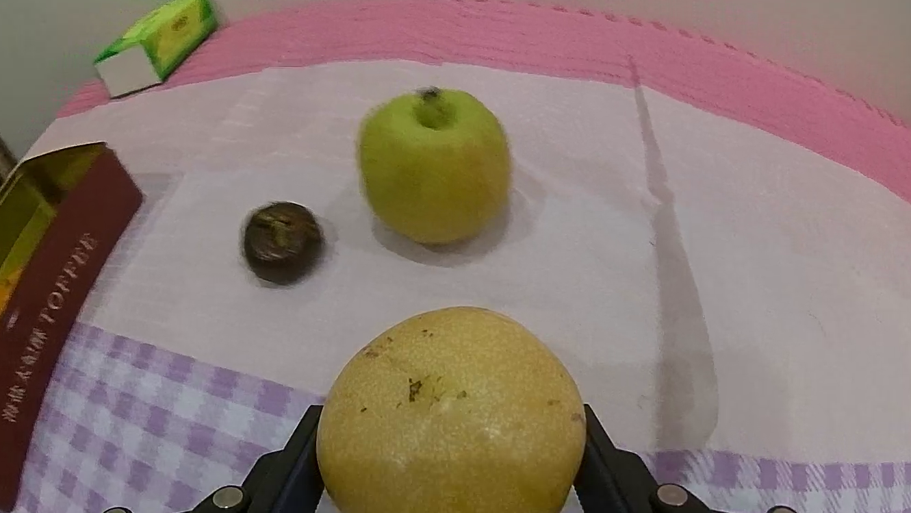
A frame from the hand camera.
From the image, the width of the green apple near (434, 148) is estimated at 5.7 cm.
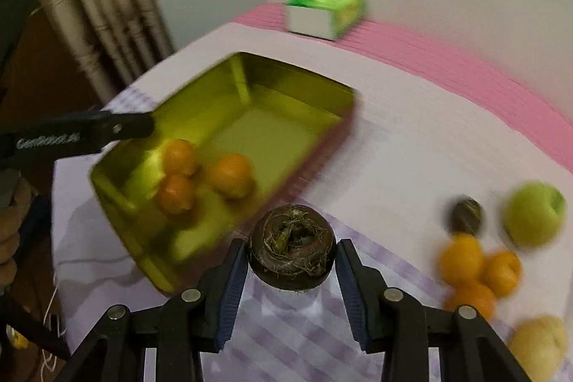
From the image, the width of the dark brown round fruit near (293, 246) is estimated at 3.9 cm.
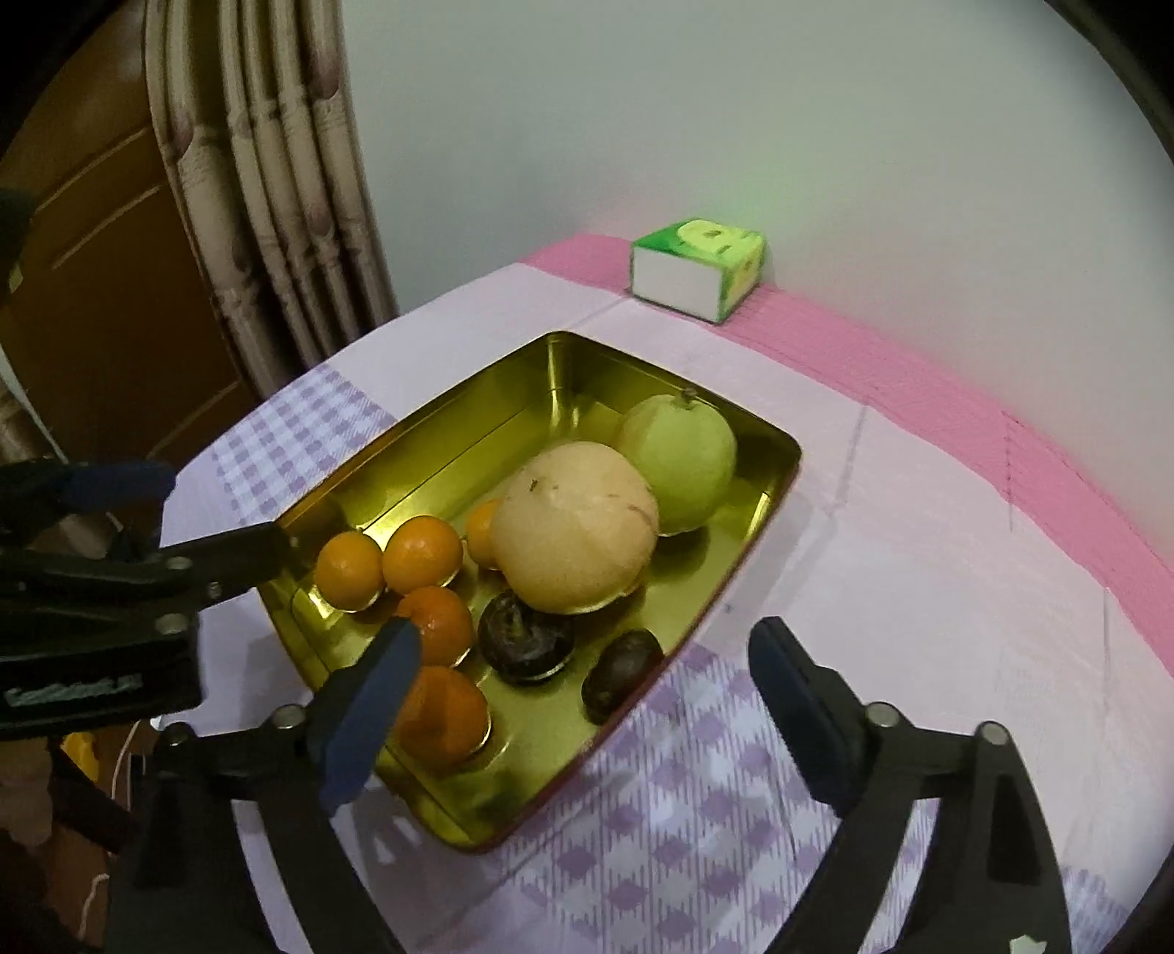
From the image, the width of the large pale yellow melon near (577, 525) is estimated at 6.1 cm.
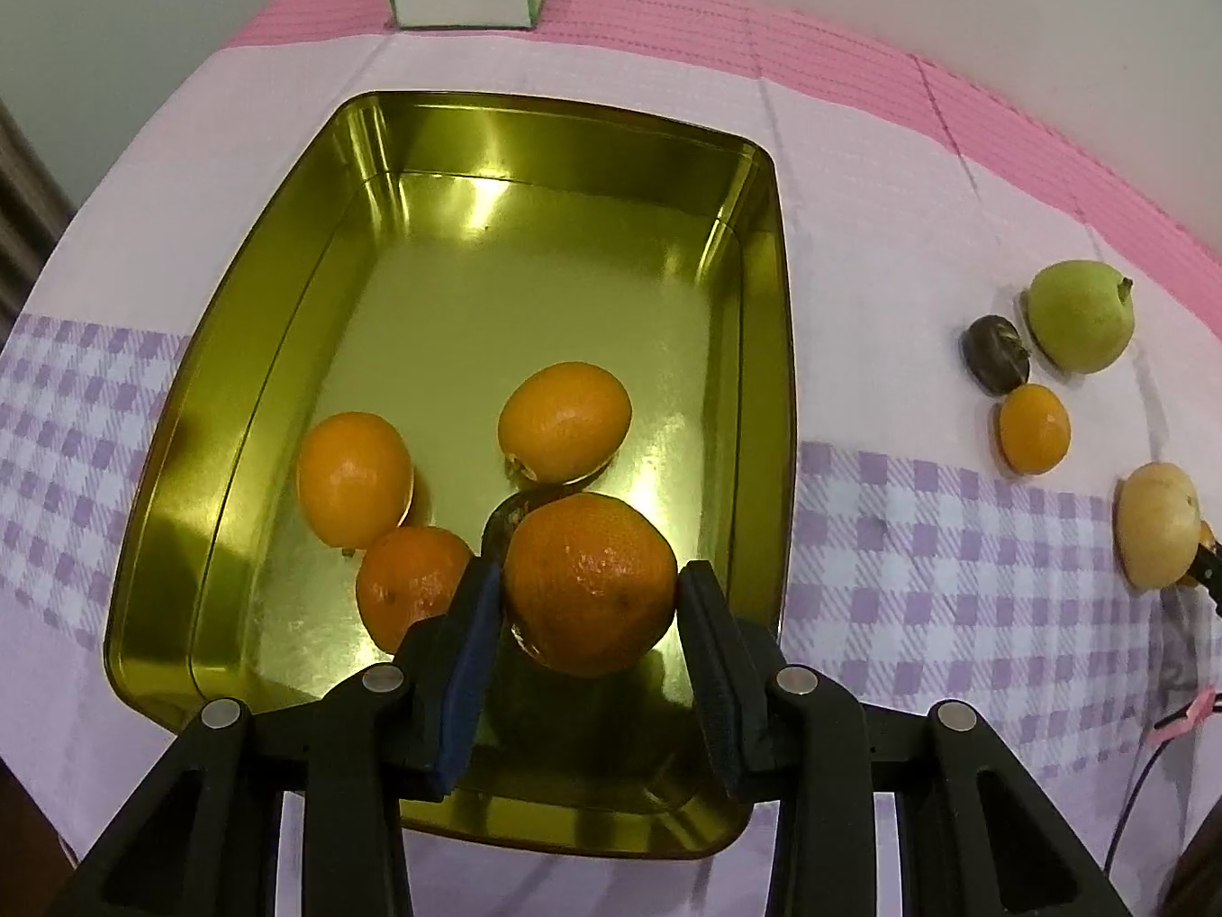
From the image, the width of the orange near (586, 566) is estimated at 3.6 cm.
